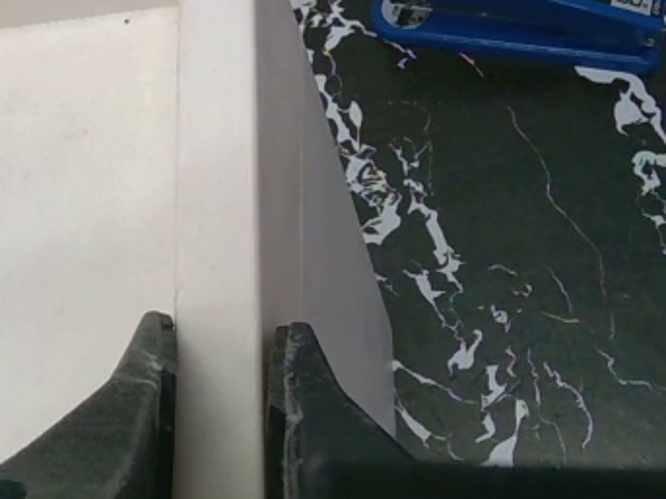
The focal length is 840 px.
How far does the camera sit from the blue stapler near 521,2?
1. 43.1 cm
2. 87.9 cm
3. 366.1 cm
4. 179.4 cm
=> 1
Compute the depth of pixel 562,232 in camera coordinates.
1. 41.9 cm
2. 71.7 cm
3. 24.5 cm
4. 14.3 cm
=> 1
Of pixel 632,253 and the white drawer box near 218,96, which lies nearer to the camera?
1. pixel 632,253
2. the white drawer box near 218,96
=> 2
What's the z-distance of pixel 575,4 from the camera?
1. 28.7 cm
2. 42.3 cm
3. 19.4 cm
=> 2
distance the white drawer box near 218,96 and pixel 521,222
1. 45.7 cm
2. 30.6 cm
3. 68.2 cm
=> 2
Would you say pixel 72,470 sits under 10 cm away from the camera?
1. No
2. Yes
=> 2
